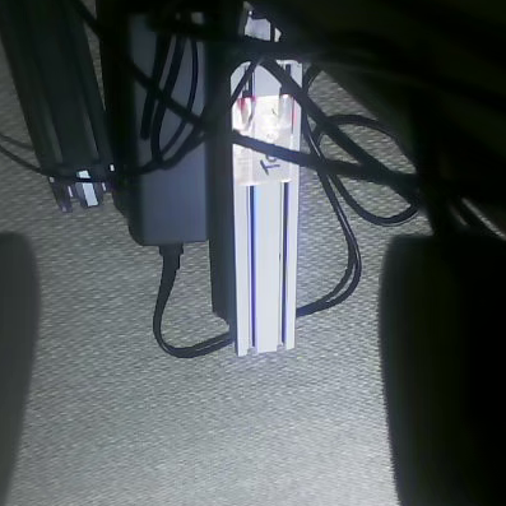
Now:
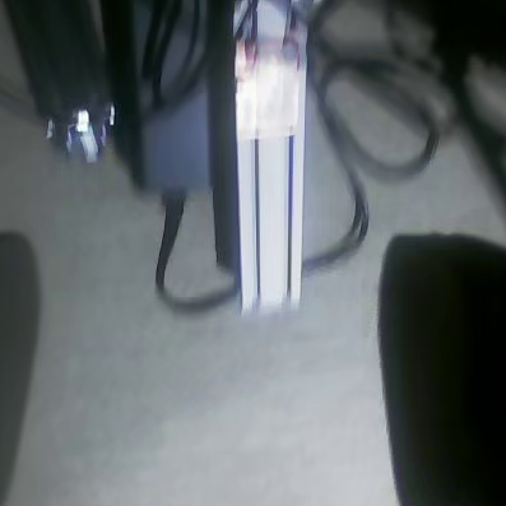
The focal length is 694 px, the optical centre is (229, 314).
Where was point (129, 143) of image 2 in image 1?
[128, 198]
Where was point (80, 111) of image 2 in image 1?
[81, 166]
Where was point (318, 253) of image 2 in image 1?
[311, 301]
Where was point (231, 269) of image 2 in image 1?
[227, 316]
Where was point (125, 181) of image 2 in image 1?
[124, 233]
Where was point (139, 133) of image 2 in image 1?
[138, 188]
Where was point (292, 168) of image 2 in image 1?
[287, 219]
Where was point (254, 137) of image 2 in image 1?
[250, 184]
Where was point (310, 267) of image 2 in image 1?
[303, 314]
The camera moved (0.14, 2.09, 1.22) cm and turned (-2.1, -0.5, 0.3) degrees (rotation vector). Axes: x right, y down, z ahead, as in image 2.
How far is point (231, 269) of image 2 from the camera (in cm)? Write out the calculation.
Match in image 1: (227, 316)
Lens distortion: small
Without the rotation = (227, 316) rotated by (2.1, 0.5, -0.3) degrees = (233, 291)
Parallax in y = 291 - 269 = 22 px
Pixels from centre = 291 - 314 = -23 px
Depth = (focal length * move down - pixels from centre * move ahead) / parallax = (694 * 2.09 - (-23) * 1.22) / 22 = (1450.46 - (-28.06)) / 22 = 1478.52 / 22 = 67.2 cm
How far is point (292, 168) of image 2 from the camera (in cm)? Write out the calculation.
Match in image 1: (287, 219)
Lens distortion: small
Without the rotation = (287, 219) rotated by (2.1, 0.5, -0.3) degrees = (293, 193)
Parallax in y = 193 - 168 = 25 px
Pixels from centre = 193 - 314 = -121 px
Depth = (focal length * move down - pixels from centre * move ahead) / parallax = (694 * 2.09 - (-121) * 1.22) / 25 = (1450.46 - (-147.62)) / 25 = 1598.08 / 25 = 63.9 cm
